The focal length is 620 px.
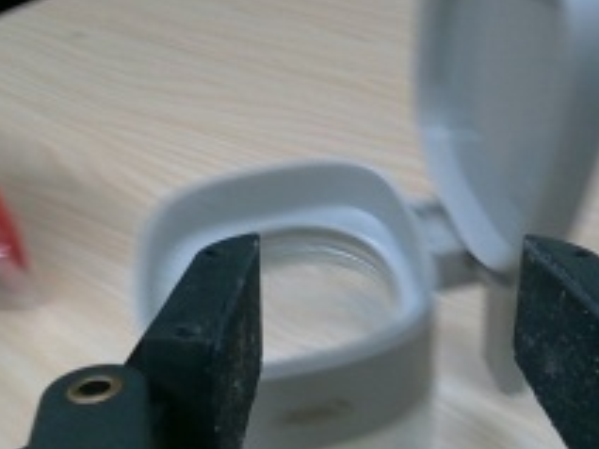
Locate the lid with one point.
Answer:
(515,60)

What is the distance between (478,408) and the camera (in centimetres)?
23.2

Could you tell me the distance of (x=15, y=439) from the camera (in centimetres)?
24.6

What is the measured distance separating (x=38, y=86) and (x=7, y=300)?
23.0 cm

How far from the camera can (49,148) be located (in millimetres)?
409

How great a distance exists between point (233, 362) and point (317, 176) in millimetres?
117

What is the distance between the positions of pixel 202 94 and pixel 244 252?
0.37 meters

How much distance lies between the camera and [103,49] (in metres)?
0.52

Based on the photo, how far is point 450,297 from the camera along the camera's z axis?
276 mm

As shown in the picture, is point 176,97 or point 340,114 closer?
point 340,114

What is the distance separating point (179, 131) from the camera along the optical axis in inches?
16.08

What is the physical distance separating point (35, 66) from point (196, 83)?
0.15m

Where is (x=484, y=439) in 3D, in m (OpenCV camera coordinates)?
(0.069, 0.080, 0.222)

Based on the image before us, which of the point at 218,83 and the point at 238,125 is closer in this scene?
the point at 238,125

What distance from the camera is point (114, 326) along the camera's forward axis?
11.23 inches

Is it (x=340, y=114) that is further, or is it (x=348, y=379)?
(x=340, y=114)

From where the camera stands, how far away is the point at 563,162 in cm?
14.1

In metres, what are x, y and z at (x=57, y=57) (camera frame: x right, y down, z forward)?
(-0.196, -0.136, 0.516)
